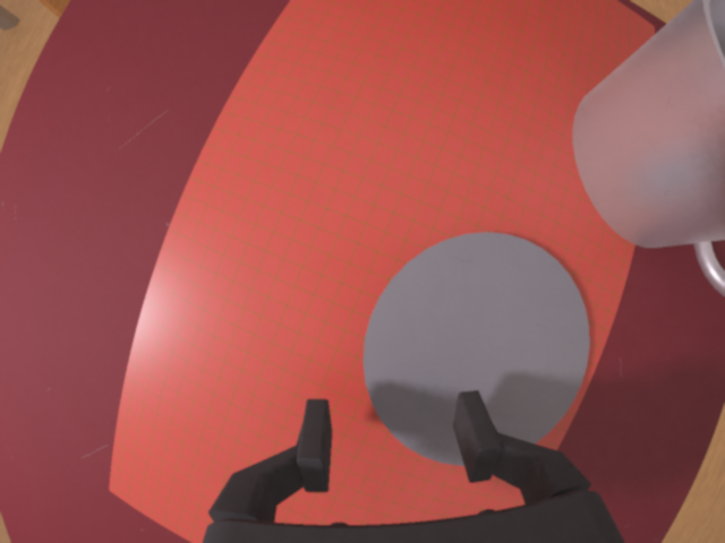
**Question:** I need to know whether the coaster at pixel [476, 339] is less than 8 cm from the hand's fingertips. (Y/N)
**Answer:** Y

**Question:** pointing line of jaws within 3.5 cm of the spot at pixel [307, 203]
(Y/N)
**Answer:** N

**Question:** Is the mug on the gripper's right or left side?
**Answer:** Pretty sure it's right.

